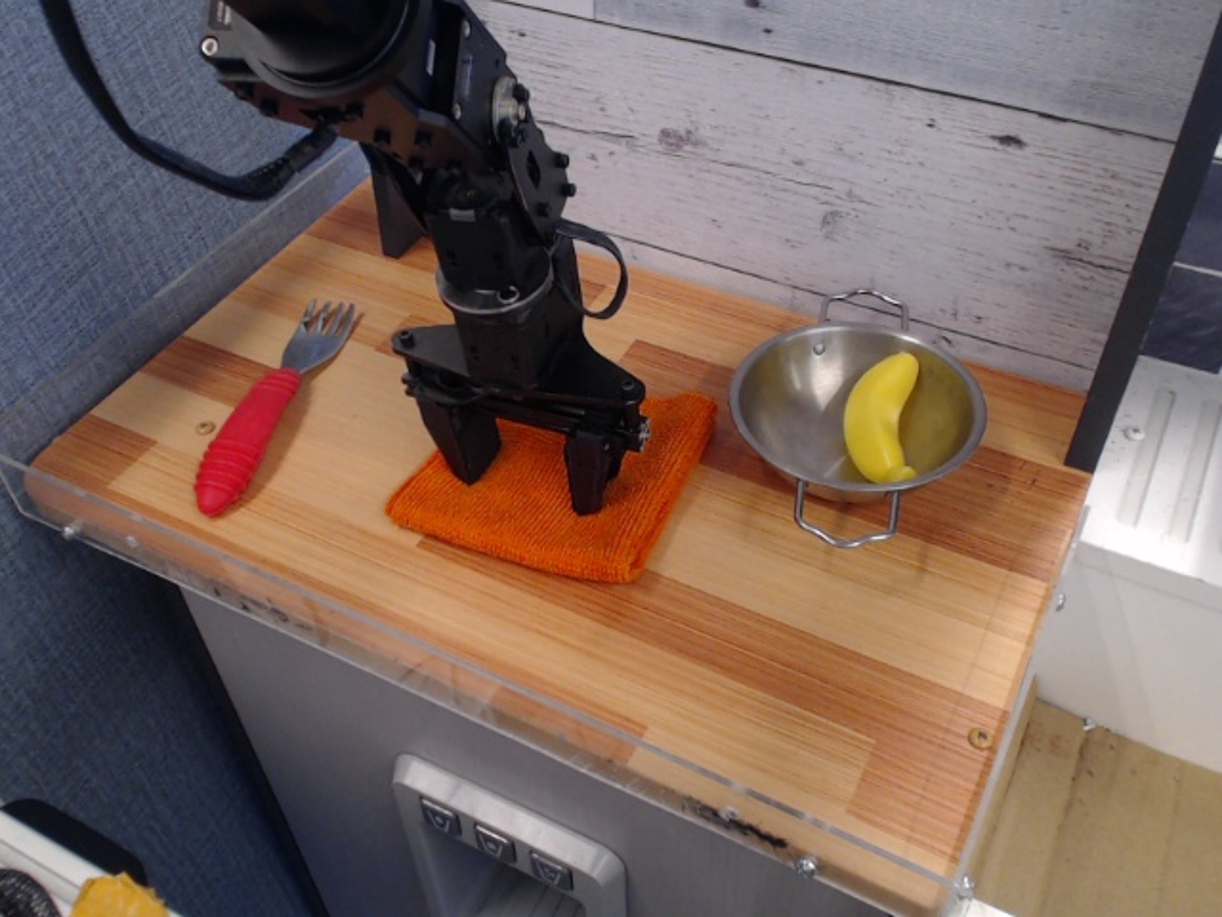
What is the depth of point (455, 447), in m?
0.462
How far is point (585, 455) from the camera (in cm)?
42.7
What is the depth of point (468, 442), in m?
0.467
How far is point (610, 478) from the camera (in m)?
0.466
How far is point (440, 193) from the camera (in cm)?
37.1
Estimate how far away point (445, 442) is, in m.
0.461
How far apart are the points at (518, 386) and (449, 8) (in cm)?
14.7
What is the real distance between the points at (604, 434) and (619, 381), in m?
0.021
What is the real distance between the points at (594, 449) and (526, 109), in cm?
12.7
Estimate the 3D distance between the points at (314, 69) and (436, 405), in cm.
19.2
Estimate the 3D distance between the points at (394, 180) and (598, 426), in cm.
11.5
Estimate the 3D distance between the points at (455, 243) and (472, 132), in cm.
6.4
